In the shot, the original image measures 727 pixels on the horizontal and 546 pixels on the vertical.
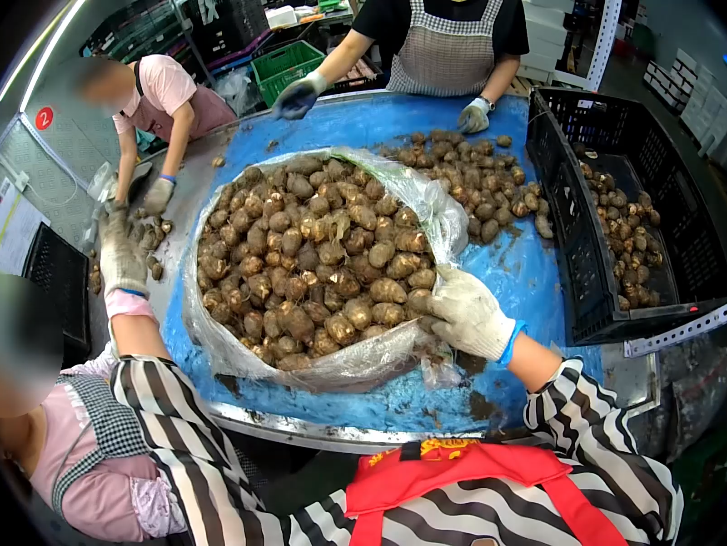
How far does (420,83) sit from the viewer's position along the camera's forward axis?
753 millimetres

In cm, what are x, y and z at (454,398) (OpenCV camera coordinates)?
(17.0, 23.8, 47.0)

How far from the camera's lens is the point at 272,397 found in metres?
0.523

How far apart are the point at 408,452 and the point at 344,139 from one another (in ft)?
2.838

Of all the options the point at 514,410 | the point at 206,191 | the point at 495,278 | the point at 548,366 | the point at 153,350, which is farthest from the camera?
the point at 206,191

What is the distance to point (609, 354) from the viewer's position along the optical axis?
0.424m

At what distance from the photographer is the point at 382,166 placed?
0.498 meters

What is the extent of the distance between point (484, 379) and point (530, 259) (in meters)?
0.286

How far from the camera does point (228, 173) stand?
877 millimetres

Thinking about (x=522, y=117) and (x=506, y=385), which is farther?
(x=522, y=117)

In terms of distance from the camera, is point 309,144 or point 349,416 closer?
point 349,416

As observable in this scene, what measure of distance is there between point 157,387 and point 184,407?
0.120 feet

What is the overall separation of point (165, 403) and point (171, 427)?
0.027 m

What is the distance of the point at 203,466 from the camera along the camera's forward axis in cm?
18.7

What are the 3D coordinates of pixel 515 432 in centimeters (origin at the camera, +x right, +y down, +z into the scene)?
(28.3, 30.3, 40.5)

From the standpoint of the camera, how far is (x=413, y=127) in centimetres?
78.9

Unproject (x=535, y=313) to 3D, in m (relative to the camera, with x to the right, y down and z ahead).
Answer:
(0.365, 0.087, 0.506)

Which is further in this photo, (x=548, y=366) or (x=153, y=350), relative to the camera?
(x=548, y=366)

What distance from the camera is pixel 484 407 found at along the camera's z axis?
0.449 metres

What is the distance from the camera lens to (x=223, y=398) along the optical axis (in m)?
0.547

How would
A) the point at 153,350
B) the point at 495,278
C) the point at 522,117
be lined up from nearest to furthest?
the point at 153,350, the point at 495,278, the point at 522,117

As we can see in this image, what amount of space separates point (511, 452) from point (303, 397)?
1.342 ft

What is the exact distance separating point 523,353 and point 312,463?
119.2cm
